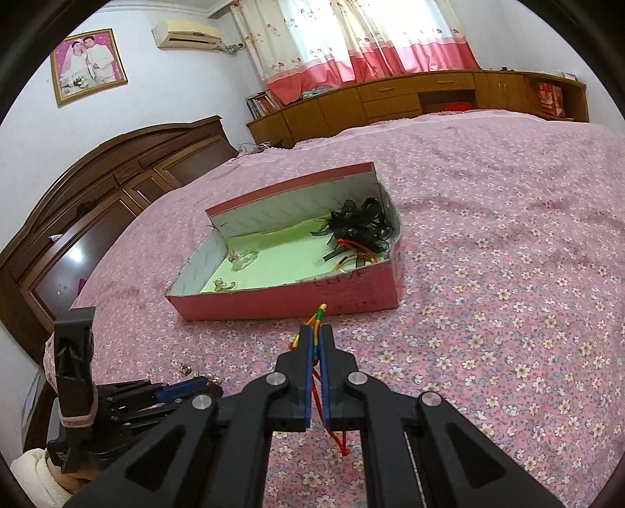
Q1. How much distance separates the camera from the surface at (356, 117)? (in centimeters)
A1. It's 176 cm away.

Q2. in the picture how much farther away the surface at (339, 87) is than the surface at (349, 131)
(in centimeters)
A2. Around 71 cm, I think.

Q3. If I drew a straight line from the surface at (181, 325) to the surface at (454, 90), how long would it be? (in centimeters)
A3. 240 cm or so.

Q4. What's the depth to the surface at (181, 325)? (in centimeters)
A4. 28 cm.

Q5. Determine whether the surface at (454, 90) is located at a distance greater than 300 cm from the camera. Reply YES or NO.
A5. NO.

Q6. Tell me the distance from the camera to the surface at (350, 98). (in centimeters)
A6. I'd say 166 cm.

